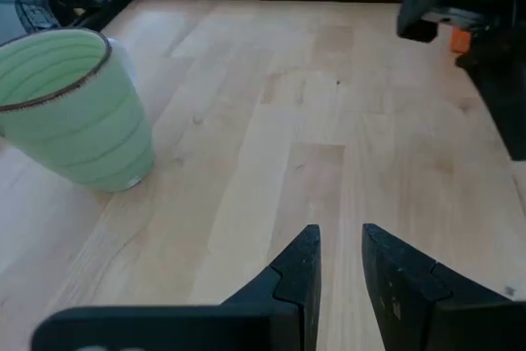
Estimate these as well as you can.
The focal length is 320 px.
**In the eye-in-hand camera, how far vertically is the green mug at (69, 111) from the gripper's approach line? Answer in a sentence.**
In the tool frame, the up-or-down offset from the tool line to the green mug at (69, 111) is 3.0 cm up.

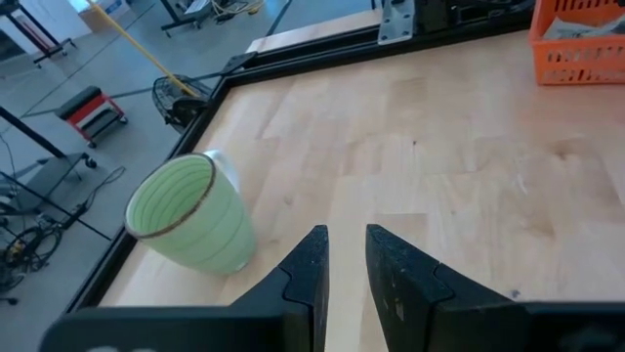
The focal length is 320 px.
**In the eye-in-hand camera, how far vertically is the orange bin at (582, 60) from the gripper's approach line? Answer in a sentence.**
In the tool frame, the up-or-down offset from the tool line to the orange bin at (582, 60) is 6.0 cm up.

